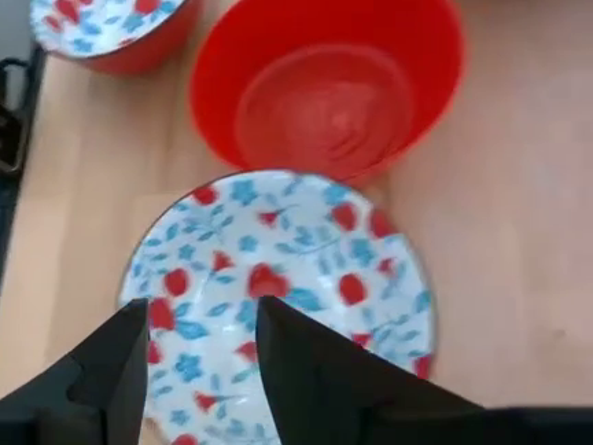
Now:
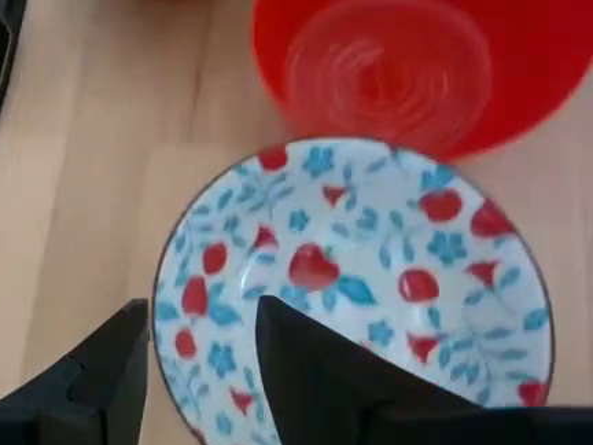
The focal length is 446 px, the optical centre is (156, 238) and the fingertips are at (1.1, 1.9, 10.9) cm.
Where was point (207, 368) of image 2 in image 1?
[173, 374]
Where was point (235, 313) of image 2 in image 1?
[203, 327]
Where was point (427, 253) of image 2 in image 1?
[352, 259]
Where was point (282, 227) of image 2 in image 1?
[235, 251]
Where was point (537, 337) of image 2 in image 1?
[422, 318]
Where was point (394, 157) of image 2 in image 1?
[298, 181]
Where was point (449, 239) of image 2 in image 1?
[360, 245]
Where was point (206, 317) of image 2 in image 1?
[173, 332]
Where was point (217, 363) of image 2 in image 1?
[184, 370]
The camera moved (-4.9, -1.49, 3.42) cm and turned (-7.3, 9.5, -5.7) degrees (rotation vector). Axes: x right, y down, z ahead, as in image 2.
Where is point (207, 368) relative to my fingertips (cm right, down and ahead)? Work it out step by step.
In image 1: (173, 374)
Lens distortion: small
With the camera's turn undone = (173, 374) rotated by (7.3, -9.5, 5.7) degrees = (89, 312)
Parallax in x = 89 - 207 = -118 px
Pixels from centre = 89 - 156 = -67 px
Depth = (focal length * move right - pixels from centre * move ahead) / parallax = (446 * (-4.9) - (-67) * 3.42) / (-118) = (-2185.4 - (-229.14)) / (-118) = -1956.26 / (-118) = 16.6 cm
Right of the camera = (x - centre x) * depth / focal length = (207 - 156) * 16.6 / 446 = 1.9 cm
Down from the camera = (y - centre y) * depth / focal length = (368 - 238) * 16.6 / 446 = 4.8 cm
From the fingertips = (right, down, depth) - fingertips = (1.9, 4.8, 16.6) - (1.1, 1.9, 10.9) = (0.8, 2.9, 5.7) cm
Between the fingers? no
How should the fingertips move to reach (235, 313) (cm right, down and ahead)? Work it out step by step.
In image 1: (203, 327)
Lens distortion: small
With the camera's turn undone = (203, 327) rotated by (7.3, -9.5, 5.7) degrees = (123, 269)
Parallax in x = 123 - 235 = -112 px
Pixels from centre = 123 - 156 = -33 px
Depth = (focal length * move right - pixels from centre * move ahead) / parallax = (446 * (-4.9) - (-33) * 3.42) / (-112) = (-2185.4 - (-112.86)) / (-112) = -2072.54 / (-112) = 18.5 cm
Right of the camera = (x - centre x) * depth / focal length = (235 - 156) * 18.5 / 446 = 3.3 cm
Down from the camera = (y - centre y) * depth / focal length = (313 - 238) * 18.5 / 446 = 3.1 cm
From the fingertips = (right, down, depth) - fingertips = (3.3, 3.1, 18.5) - (1.1, 1.9, 10.9) = (2.2, 1.2, 7.6) cm
Between the fingers? no
